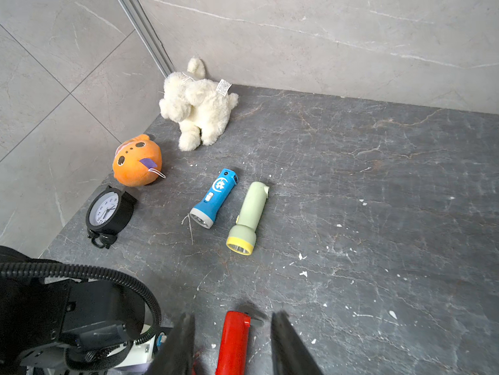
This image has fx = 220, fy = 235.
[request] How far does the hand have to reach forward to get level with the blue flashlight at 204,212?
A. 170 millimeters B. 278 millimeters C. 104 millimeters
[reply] B
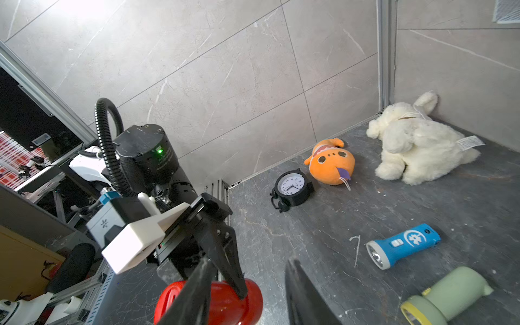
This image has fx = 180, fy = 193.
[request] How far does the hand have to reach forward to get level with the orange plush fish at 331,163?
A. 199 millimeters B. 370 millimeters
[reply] B
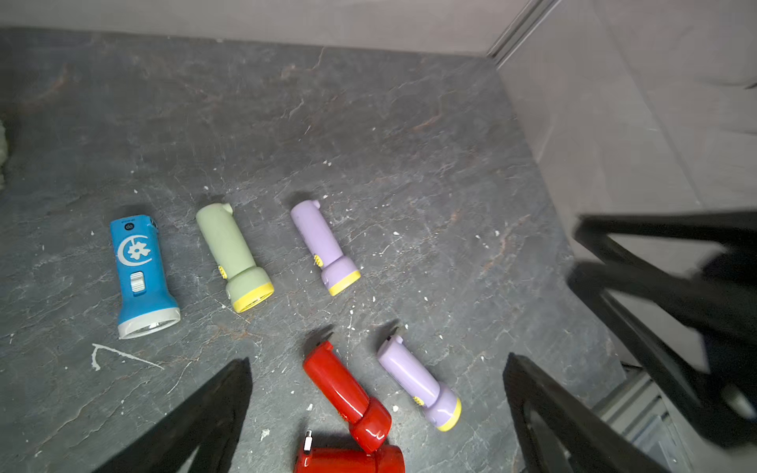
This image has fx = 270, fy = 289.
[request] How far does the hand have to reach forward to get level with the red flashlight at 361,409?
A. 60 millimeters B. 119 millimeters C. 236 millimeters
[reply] B
